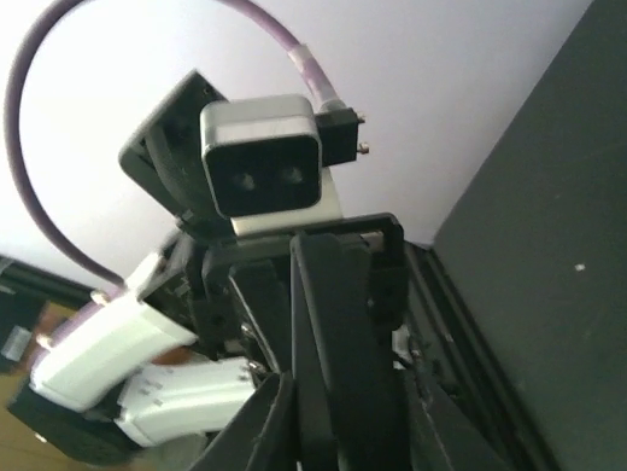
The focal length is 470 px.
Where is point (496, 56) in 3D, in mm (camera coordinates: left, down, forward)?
(-240, -235, 603)

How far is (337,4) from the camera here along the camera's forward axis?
22.43 inches

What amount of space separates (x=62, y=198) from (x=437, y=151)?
0.520 metres

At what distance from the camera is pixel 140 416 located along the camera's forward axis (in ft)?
1.372

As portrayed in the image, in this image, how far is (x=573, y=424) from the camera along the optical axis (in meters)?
0.335

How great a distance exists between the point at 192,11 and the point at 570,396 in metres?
0.536

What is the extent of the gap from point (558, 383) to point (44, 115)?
63.1cm

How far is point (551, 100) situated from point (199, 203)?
441 mm

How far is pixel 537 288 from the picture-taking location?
16.77 inches

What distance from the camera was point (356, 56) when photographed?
599 mm

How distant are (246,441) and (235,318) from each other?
0.150 m

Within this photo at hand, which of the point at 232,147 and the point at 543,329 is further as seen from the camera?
the point at 543,329

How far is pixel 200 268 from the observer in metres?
0.211

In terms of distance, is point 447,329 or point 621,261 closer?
point 621,261

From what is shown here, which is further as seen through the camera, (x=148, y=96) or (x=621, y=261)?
(x=148, y=96)

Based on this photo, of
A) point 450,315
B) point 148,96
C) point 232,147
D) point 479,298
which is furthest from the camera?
point 148,96

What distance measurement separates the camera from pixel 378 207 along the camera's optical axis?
27.69 inches

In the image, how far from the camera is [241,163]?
6.66 inches

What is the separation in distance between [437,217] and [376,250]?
51.6 centimetres

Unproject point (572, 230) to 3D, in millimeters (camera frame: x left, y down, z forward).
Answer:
(-234, -5, 414)

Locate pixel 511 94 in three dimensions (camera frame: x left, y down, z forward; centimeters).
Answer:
(-27.1, -19.2, 62.7)

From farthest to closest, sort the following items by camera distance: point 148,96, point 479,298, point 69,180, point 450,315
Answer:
1. point 69,180
2. point 148,96
3. point 450,315
4. point 479,298

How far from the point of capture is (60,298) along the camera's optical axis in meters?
0.712
